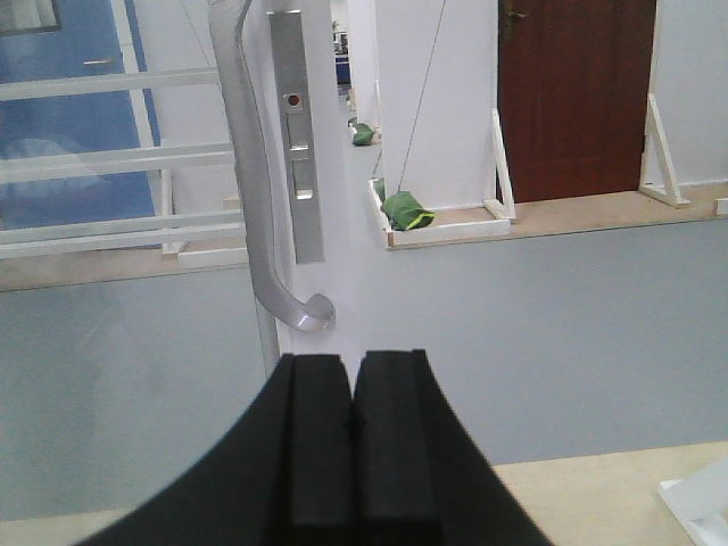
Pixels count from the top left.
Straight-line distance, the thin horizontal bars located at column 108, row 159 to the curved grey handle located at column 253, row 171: 15.1cm.
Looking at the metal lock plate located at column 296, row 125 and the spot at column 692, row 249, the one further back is the spot at column 692, row 249.
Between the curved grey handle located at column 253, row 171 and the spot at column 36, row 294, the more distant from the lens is the spot at column 36, row 294.
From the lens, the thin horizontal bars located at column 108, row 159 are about 50.4cm away.
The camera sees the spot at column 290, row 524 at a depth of 7.5cm.
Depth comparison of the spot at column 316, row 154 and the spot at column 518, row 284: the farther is the spot at column 518, row 284.
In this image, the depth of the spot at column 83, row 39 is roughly 46.9cm.
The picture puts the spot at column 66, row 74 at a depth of 48.1cm.
